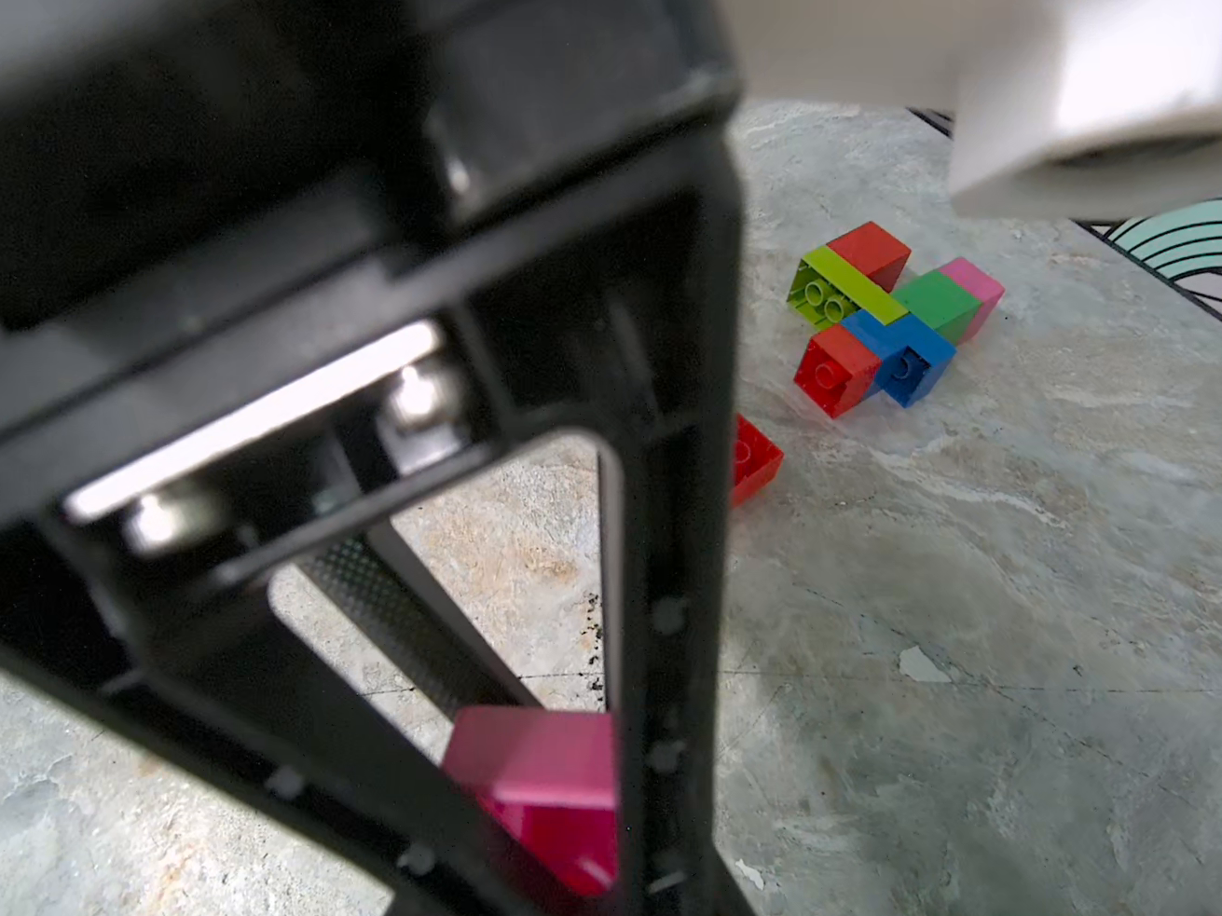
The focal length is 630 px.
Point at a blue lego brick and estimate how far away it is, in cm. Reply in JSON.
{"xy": [917, 352], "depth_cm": 33.2}
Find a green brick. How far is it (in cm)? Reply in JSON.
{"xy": [936, 298], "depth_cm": 35.2}
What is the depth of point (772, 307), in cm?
39.2
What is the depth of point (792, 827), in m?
0.24
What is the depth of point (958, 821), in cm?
24.9
